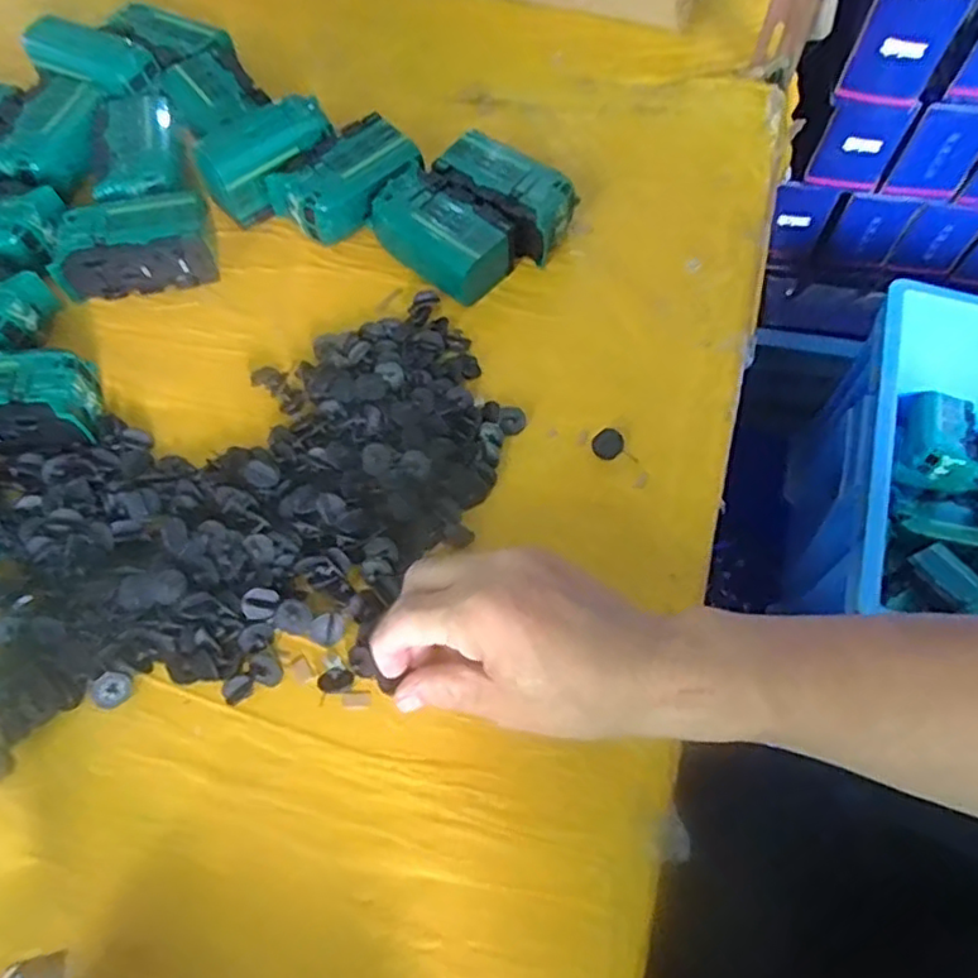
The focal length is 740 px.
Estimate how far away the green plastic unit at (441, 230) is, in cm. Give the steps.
Edge pixels: (384, 187), (499, 283)
True size ≈ 9.8 cm
Size in pixels = √((499 − 384)² + (283 − 187)²) = 150 px
Distance from the camera = focal length × true size ÷ size in pixels = 740 × 9.8 ÷ 150 = 48.3 cm
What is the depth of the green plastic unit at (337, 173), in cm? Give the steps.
Edge pixels: (277, 215), (403, 134)
True size ≈ 10.2 cm
Size in pixels = √((403 − 277)² + (215 − 134)²) = 150 px
Distance from the camera = focal length × true size ÷ size in pixels = 740 × 10.2 ÷ 150 = 50.3 cm
